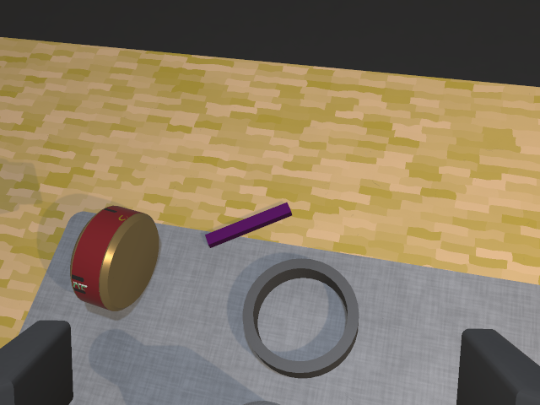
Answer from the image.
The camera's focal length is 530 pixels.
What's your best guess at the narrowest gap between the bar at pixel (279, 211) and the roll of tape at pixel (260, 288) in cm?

About 4.9 cm

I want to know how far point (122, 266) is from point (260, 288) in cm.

About 11.3 cm

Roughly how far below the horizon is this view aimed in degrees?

About 61°

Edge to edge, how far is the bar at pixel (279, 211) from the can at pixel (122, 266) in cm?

About 4.2 cm

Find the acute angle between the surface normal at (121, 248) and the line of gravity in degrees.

About 90°

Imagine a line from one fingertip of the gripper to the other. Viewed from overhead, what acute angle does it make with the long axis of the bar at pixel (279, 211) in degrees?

About 22°

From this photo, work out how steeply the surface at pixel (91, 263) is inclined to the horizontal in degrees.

About 27°

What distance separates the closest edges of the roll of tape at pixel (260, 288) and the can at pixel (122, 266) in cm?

About 9.6 cm

